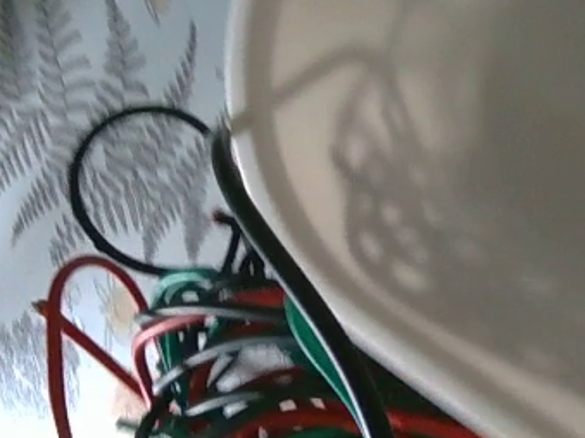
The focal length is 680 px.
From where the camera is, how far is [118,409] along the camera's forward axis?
0.775 feet

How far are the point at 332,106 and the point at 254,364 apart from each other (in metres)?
0.07

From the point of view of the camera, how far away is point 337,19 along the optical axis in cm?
18.0

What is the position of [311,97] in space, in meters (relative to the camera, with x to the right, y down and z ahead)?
(0.006, -0.033, 0.186)

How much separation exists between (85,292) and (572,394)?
6.49 inches

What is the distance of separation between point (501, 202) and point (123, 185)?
12.6 centimetres

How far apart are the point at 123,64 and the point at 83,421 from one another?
12.4 cm

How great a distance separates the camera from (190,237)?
8.44 inches

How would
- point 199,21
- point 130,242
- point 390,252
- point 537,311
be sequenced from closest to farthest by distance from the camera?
1. point 537,311
2. point 390,252
3. point 199,21
4. point 130,242

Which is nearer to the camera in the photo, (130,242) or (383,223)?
(383,223)

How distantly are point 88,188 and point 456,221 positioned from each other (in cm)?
13.1

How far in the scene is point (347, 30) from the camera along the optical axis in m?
0.18

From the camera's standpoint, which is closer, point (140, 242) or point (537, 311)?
point (537, 311)

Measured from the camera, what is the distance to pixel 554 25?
0.493 ft

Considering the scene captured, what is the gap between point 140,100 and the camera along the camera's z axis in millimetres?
223

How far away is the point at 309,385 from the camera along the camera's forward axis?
160 millimetres

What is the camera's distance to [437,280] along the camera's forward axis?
0.17 metres

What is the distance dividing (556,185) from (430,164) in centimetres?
3.2

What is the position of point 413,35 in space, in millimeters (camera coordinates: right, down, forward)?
(31, -46, 170)

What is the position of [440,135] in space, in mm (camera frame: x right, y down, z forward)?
(37, -21, 167)

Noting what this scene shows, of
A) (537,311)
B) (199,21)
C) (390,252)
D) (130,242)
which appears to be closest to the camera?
(537,311)

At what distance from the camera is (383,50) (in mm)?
175
